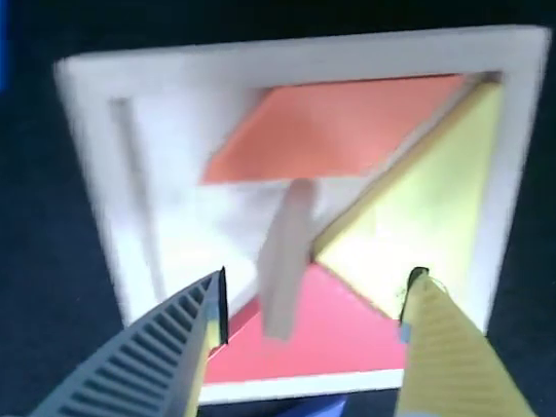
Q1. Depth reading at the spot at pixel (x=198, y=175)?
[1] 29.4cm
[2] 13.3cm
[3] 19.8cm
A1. 2

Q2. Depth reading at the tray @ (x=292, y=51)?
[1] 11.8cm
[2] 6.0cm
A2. 1

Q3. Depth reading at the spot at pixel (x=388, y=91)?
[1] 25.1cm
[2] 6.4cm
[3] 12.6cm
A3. 3

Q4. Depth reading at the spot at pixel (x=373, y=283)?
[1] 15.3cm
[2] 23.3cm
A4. 1

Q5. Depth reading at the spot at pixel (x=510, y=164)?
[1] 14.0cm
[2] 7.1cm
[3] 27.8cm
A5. 1

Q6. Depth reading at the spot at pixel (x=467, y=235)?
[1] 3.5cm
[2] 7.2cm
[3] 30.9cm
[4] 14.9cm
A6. 4

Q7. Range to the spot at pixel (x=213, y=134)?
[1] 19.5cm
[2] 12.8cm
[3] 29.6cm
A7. 2

